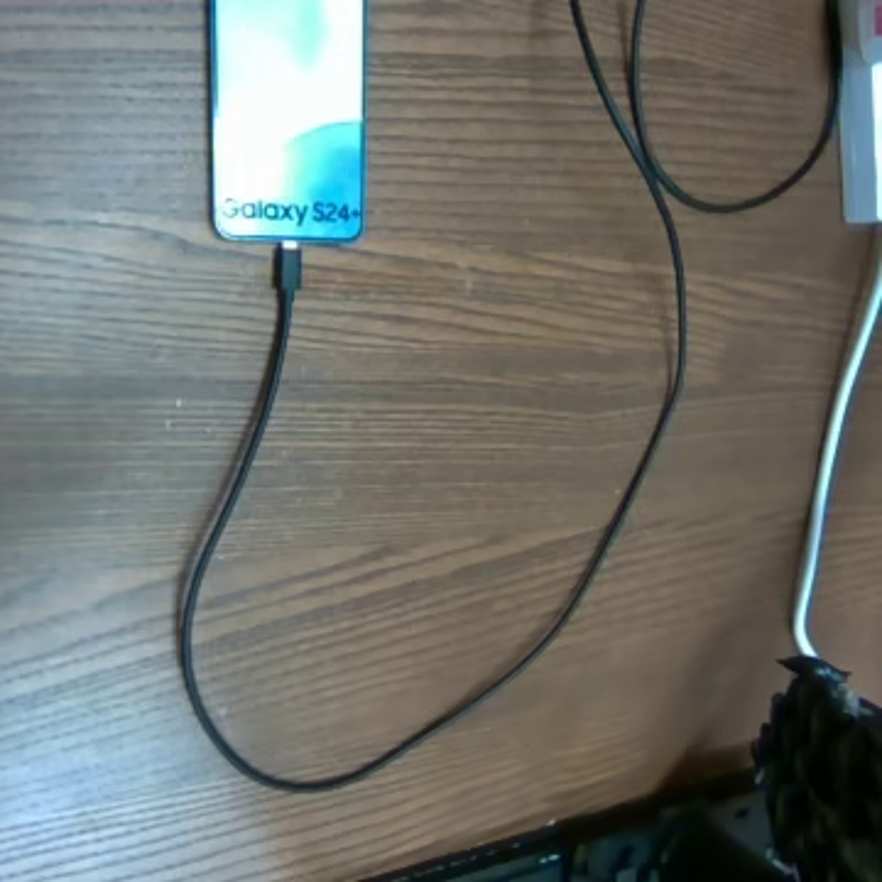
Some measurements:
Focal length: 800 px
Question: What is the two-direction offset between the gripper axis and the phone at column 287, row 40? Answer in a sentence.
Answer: The gripper should go 2.1 centimetres to the left and 7.8 centimetres up.

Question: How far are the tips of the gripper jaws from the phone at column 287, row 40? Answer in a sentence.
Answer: The phone is 34.4 centimetres away.

